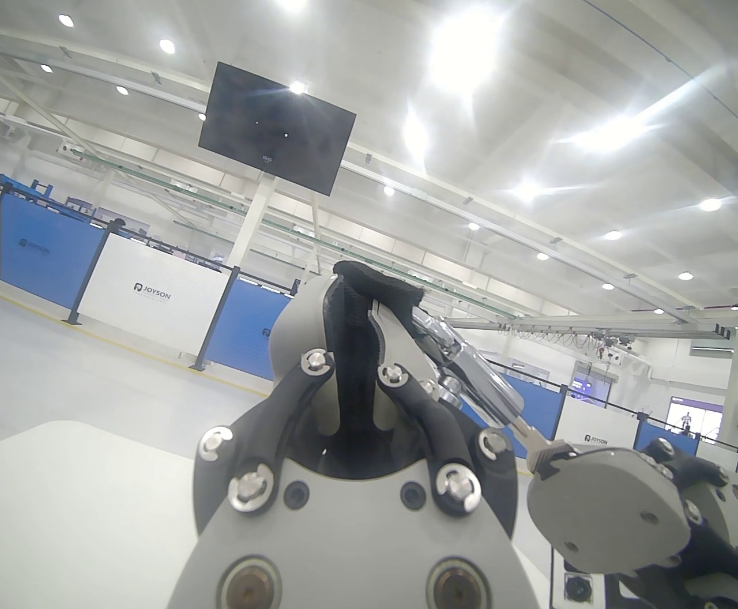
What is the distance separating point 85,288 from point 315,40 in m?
4.09

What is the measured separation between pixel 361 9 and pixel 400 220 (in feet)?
10.72

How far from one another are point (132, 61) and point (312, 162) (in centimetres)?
372.8

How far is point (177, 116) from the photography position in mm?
4660

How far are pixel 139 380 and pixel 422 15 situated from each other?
15.701ft

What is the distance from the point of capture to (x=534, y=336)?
21.470 ft

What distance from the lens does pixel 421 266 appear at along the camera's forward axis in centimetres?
632.6

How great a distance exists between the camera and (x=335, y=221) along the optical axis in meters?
6.11

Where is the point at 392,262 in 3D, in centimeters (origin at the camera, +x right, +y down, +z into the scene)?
(81.6, -100.6, 651.1)

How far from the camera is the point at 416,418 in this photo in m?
0.08

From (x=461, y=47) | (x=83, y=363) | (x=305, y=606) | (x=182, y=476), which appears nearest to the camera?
(x=305, y=606)

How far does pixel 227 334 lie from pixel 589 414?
4799mm

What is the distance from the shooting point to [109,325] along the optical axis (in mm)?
2985

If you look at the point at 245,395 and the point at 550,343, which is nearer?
the point at 245,395

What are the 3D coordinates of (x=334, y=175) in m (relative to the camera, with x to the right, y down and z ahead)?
(-0.285, -1.611, 3.405)

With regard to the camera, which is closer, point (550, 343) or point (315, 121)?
point (315, 121)

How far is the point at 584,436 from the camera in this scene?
3.54 meters

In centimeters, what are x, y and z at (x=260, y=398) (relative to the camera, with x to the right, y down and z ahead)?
(-102.1, 98.4, 289.1)

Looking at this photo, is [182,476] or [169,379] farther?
[169,379]

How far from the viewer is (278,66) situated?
375.2cm

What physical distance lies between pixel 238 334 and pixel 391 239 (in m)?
4.23

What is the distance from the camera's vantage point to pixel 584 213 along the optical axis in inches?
175.42

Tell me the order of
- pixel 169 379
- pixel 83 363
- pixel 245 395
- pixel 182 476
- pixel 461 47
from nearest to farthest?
pixel 182 476 < pixel 83 363 < pixel 169 379 < pixel 245 395 < pixel 461 47
